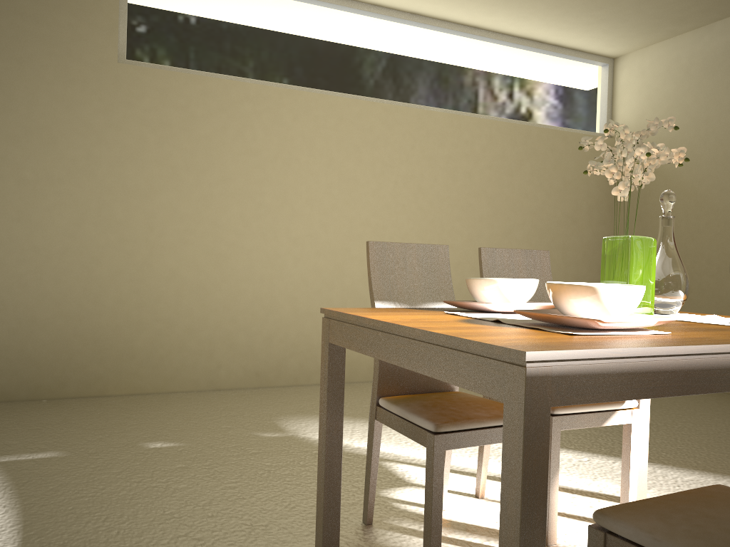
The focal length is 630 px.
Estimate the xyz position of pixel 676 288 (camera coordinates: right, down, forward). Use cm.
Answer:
(104, 5, 211)

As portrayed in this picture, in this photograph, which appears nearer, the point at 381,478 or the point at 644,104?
the point at 381,478

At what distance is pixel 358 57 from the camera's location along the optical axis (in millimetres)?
5004

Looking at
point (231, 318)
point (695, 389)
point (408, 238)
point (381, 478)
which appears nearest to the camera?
point (695, 389)

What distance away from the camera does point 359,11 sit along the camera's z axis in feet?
16.4

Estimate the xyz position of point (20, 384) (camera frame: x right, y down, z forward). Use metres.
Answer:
(-2.16, 0.70, 3.97)

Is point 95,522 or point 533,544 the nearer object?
point 533,544

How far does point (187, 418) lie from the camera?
3684 mm

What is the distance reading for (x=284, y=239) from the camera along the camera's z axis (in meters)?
4.67

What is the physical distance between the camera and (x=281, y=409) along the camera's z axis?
3.99 meters

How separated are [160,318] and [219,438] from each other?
1.32m

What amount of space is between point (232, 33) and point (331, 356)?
341cm

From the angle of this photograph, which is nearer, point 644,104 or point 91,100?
point 91,100

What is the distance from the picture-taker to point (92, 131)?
4.10 m

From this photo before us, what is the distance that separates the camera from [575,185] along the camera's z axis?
5.83 metres

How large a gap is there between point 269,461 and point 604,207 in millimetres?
4352

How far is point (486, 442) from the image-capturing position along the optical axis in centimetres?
194

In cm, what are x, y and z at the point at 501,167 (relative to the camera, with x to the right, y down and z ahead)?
(118, -92, 547)

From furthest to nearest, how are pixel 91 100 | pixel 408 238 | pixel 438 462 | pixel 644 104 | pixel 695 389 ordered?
pixel 644 104, pixel 408 238, pixel 91 100, pixel 438 462, pixel 695 389

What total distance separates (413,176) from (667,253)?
10.2 feet

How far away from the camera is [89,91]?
4089 mm

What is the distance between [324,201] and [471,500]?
2787 millimetres

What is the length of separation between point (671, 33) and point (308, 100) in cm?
323
